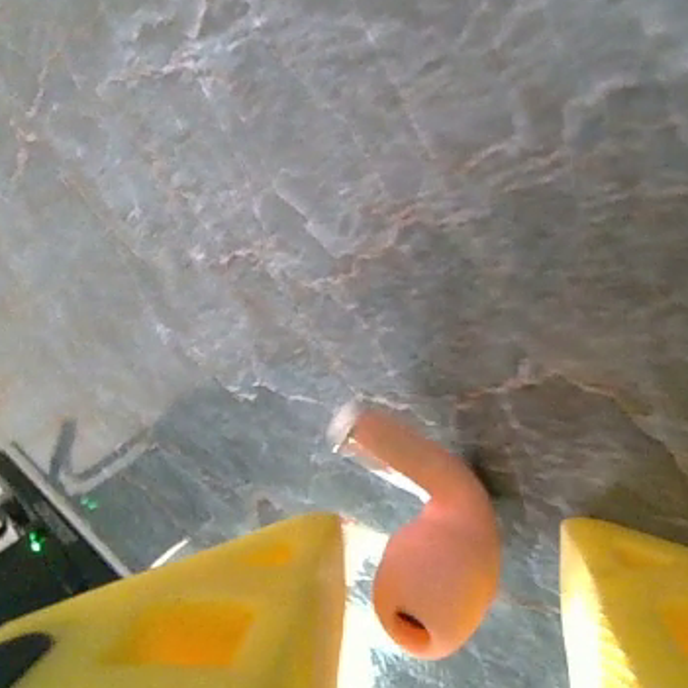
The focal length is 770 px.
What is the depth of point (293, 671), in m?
0.066
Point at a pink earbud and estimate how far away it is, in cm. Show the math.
Location: (430, 573)
Endpoints: (397, 411), (457, 650)
Apparent size = √((457 - 397)² + (650 - 411)²) = 246 px
Actual size ≈ 3.2 cm
Depth = focal length × actual size / apparent size = 770 × 3.2 / 246 = 10.0 cm
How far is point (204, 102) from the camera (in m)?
0.104
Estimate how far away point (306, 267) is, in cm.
10.6
